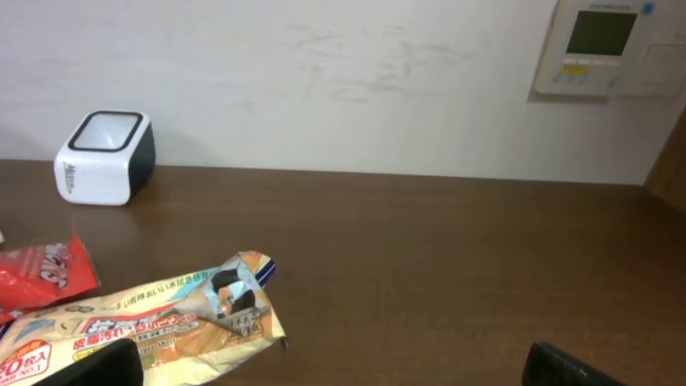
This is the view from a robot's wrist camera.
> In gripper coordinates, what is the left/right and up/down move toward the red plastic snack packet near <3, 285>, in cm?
Move the gripper 24.4 centimeters left and 9.5 centimeters down.
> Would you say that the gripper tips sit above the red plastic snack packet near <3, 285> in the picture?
No.
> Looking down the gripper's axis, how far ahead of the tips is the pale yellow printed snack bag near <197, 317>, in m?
About 0.141 meters along the axis.
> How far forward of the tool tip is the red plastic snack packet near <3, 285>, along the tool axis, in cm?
Still 16.8 centimeters.
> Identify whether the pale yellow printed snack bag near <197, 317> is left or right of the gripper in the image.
The pale yellow printed snack bag near <197, 317>? left.
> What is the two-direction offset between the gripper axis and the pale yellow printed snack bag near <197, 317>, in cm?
Move 9.1 centimeters left and 10.0 centimeters down.
